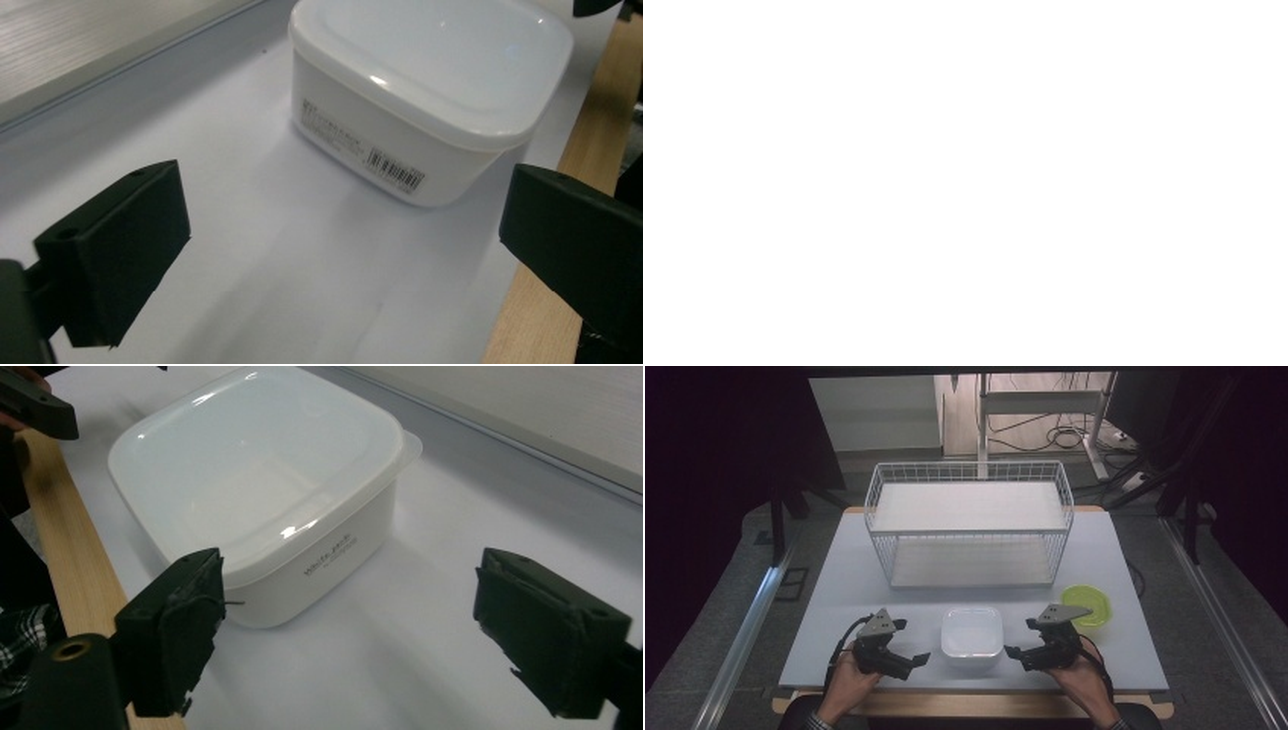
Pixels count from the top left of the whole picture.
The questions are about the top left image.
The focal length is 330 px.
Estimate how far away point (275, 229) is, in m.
0.153
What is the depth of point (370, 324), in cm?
13.5
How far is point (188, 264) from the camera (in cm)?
13.9
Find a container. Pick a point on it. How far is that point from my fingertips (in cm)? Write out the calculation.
Where the fingertips would meet: pixel (351, 187), depth ~ 11.2 cm
Container: pixel (432, 84), depth ~ 13.2 cm
Ahead = object depth - fingertip depth = 13.2 - 11.2 = 2.0 cm
Right of the fingertips ~ 3.5 cm
Down from the fingertips ~ -4.1 cm
Distance = sqrt(ahead**2 + right**2 + down**2) = sqrt(2.0**2 + 3.5**2 + (-4.1)**2) = 5.7 cm
